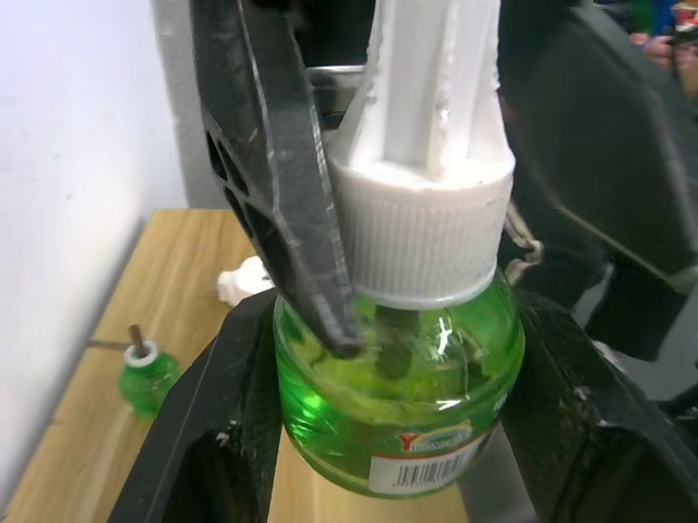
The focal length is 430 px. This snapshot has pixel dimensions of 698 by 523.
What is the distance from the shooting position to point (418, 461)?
65 mm

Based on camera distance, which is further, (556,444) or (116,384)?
(116,384)

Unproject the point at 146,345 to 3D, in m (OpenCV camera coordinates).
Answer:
(-0.148, 0.062, 0.312)

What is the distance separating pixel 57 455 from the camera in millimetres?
291

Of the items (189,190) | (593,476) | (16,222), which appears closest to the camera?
(593,476)

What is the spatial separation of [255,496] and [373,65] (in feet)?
0.200

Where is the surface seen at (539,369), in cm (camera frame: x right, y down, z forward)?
(3.0, 1.7, 6.7)

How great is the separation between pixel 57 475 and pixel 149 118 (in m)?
0.397

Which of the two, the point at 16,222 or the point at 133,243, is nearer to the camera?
the point at 16,222

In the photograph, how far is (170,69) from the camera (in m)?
0.591

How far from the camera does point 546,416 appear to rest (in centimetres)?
6.4

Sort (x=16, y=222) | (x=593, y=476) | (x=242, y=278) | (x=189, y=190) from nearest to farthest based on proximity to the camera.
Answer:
(x=593, y=476)
(x=16, y=222)
(x=242, y=278)
(x=189, y=190)

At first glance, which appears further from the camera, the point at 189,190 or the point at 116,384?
the point at 189,190

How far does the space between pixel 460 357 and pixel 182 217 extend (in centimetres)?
51.5

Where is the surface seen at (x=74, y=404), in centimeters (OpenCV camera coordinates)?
(-20.7, 10.9, 32.1)

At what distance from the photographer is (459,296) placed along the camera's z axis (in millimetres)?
59

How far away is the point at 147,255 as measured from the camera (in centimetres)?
45.9

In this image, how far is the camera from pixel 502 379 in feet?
0.214

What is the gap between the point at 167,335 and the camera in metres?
0.381

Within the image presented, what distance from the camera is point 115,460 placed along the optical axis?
293mm

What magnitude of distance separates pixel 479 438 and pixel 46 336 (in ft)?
1.105

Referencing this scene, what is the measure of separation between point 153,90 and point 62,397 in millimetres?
382

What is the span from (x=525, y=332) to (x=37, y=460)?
0.347 meters
